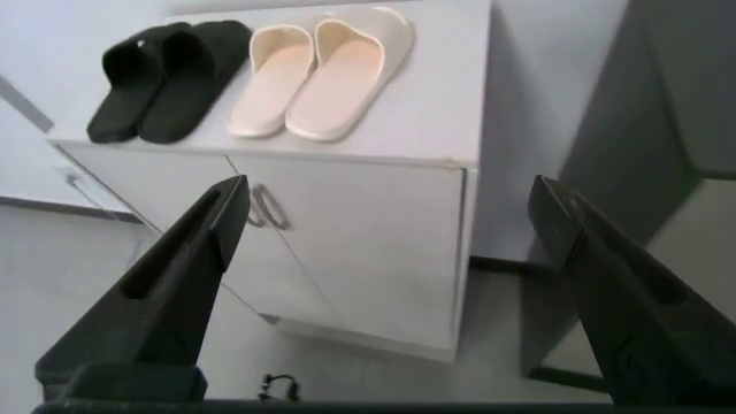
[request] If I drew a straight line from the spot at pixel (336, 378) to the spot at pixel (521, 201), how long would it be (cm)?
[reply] About 56.4 centimeters, straight-line.
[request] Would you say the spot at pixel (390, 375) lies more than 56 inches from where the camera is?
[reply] No.
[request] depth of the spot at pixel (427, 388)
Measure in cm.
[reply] Depth: 82.3 centimeters.
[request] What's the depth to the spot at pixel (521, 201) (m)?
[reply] The spot at pixel (521, 201) sits about 0.754 meters away.
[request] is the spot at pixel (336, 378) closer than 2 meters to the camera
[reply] Yes.
